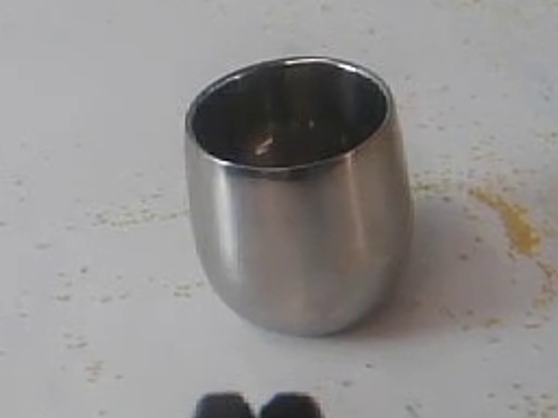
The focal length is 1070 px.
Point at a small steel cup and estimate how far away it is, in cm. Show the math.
Location: (295, 146)
Opposite edges: (275, 62), (323, 334)
Size in pixels = √((323 - 275)² + (334 - 62)²) = 276 px
Real size ≈ 9.2 cm
Distance from the camera = focal length × real size / size in pixels = 1070 × 9.2 / 276 = 35.7 cm
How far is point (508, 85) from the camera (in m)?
0.468
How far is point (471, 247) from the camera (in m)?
0.381
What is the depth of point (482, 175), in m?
0.417
